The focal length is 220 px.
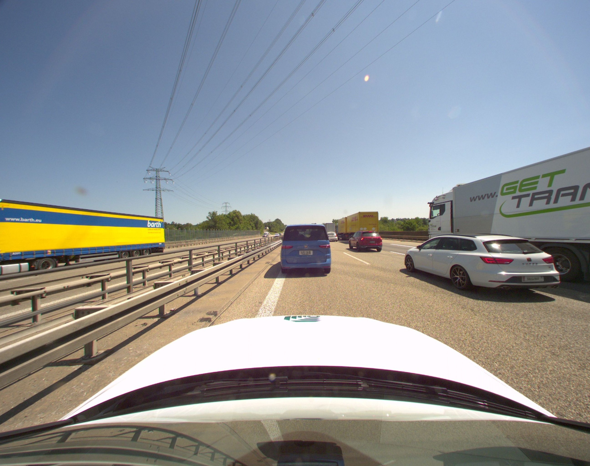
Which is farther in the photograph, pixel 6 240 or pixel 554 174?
pixel 6 240

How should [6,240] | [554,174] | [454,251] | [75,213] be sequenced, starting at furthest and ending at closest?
[75,213] → [6,240] → [554,174] → [454,251]

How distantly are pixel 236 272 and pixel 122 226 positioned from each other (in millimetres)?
16997

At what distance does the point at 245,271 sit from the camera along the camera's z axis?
8.55 metres

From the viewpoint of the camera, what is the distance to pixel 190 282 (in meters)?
4.44

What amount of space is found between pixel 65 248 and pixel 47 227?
171 centimetres

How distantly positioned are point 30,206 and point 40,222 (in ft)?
3.26

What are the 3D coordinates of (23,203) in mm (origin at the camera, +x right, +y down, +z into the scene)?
(-15908, -1600, 12750)

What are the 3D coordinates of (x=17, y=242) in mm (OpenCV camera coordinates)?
(-15137, 560, 11870)

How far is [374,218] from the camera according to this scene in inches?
1119

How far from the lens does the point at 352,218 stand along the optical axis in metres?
31.8

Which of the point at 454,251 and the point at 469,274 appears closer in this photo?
the point at 469,274

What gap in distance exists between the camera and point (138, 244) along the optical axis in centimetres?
2062

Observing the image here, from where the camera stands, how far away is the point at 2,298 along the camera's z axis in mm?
3682

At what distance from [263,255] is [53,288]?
10417 mm

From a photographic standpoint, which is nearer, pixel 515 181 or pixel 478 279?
pixel 478 279

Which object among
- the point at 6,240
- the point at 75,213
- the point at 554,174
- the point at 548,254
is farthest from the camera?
the point at 75,213

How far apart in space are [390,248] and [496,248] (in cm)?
1458

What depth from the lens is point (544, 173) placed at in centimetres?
676

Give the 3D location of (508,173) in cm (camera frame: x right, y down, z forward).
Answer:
(761, -210, 802)

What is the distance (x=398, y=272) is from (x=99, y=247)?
67.7 ft

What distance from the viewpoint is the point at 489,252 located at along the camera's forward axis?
5.13 meters

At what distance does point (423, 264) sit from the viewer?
7392 mm
